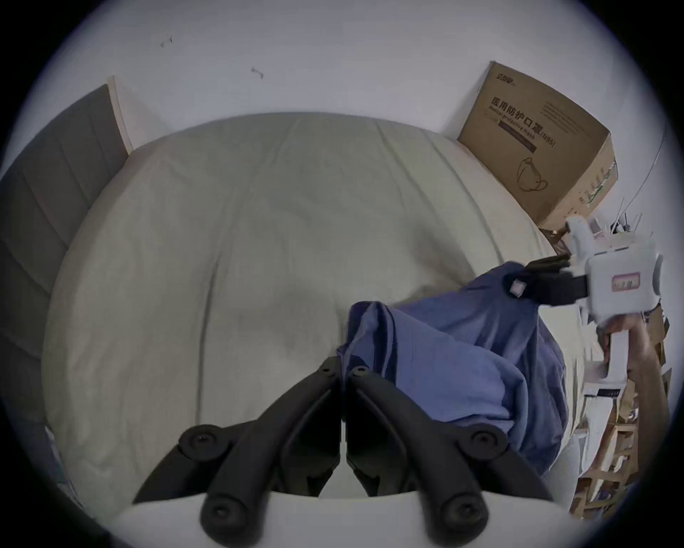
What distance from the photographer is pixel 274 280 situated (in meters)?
0.24

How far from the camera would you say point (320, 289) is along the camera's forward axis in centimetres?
24.0

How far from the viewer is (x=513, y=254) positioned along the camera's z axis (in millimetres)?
346

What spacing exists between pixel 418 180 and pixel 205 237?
43.8 centimetres

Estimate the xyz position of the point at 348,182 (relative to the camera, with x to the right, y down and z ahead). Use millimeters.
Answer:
(11, -174, 357)

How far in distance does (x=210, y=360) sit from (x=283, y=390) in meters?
0.09

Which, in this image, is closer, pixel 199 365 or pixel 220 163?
pixel 199 365

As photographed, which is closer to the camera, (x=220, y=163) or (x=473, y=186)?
(x=220, y=163)

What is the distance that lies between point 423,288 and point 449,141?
32.47 inches

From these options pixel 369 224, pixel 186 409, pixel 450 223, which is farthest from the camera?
pixel 450 223

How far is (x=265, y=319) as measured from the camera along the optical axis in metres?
0.21

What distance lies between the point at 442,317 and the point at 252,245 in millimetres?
260

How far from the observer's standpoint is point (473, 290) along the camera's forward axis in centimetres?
23.9

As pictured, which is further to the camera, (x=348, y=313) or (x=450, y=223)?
(x=450, y=223)

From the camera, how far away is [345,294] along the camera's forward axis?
24.1 centimetres

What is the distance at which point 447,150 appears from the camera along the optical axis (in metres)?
0.60

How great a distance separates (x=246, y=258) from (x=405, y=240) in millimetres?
233

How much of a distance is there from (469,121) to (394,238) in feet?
3.06

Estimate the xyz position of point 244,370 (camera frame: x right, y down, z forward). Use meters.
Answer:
(-0.101, 0.099, 0.179)

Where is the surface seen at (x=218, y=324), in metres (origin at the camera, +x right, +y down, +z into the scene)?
(-0.139, 0.055, 0.197)

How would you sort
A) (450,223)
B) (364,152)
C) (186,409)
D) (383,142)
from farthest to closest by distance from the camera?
(383,142) > (364,152) > (450,223) > (186,409)

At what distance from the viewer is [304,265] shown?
25.2cm

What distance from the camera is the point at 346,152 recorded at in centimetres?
42.5
